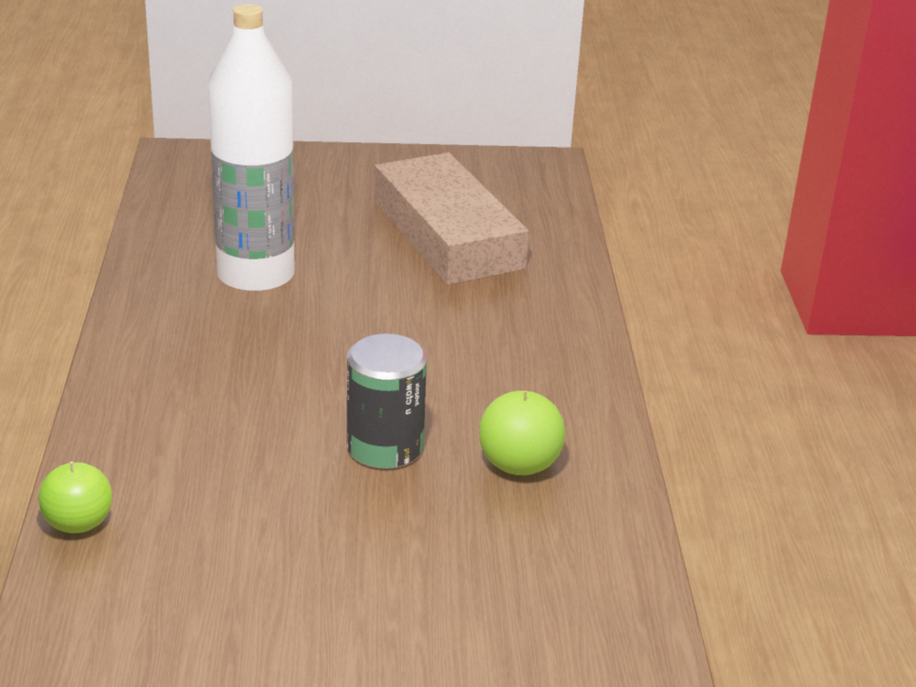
Between the point at (x=385, y=379) and the point at (x=265, y=173), the one that lies farther from the camera is the point at (x=265, y=173).
The image puts the box located at (x=450, y=217) at a depth of 179 centimetres.
The bottle located at (x=252, y=158) sits 165 centimetres from the camera.
distance from the box located at (x=450, y=217) to the bottle located at (x=252, y=158) is roughly 26 centimetres
The actual distance between the point at (x=80, y=472) and the can located at (x=385, y=401) is close to 28 centimetres.
